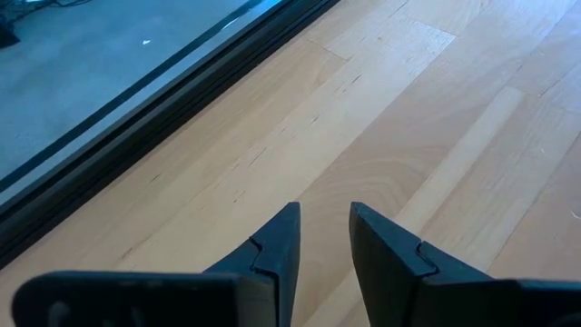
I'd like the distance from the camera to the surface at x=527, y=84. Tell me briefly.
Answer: The estimated depth of the surface at x=527, y=84 from the camera is 19.1cm.
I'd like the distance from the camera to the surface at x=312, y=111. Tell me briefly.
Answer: The estimated depth of the surface at x=312, y=111 from the camera is 19.9cm.
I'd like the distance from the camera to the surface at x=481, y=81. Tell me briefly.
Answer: The estimated depth of the surface at x=481, y=81 from the camera is 19.7cm.
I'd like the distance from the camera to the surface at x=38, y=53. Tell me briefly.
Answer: The estimated depth of the surface at x=38, y=53 from the camera is 168.0cm.
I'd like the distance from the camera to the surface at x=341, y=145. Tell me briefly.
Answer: The estimated depth of the surface at x=341, y=145 from the camera is 18.3cm.
